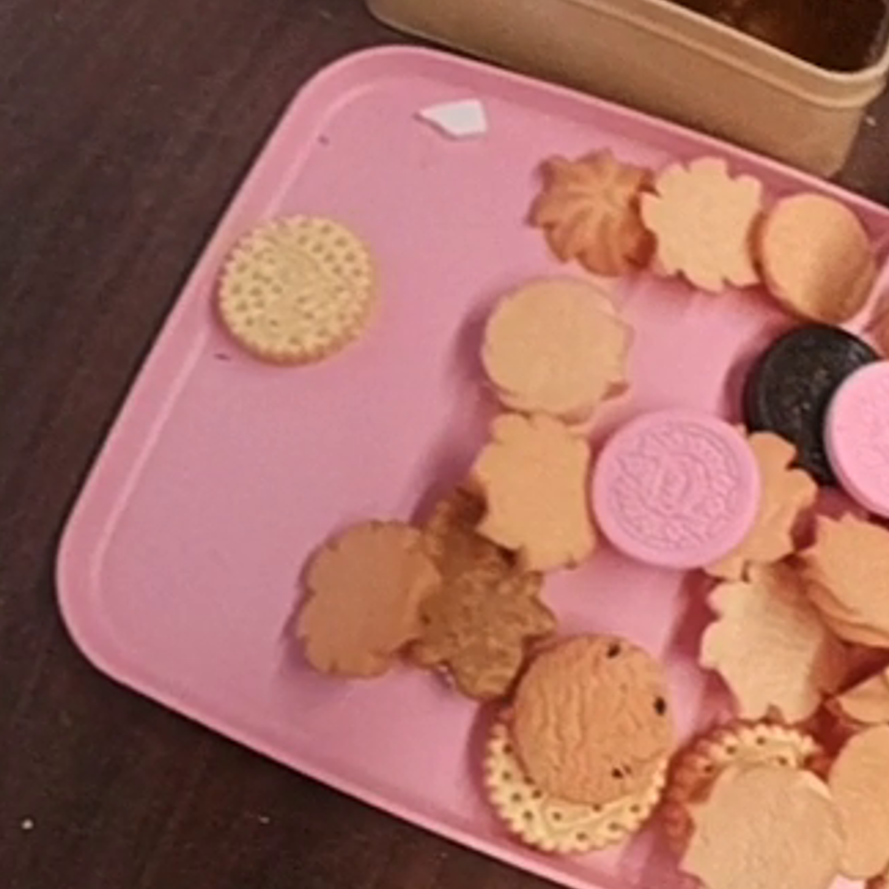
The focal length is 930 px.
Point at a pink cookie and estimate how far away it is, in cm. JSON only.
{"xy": [676, 476], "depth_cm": 23.8}
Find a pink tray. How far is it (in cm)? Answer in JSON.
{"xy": [237, 462], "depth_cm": 26.4}
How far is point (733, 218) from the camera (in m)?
0.257
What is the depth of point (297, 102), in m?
0.279
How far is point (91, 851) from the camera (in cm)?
24.5
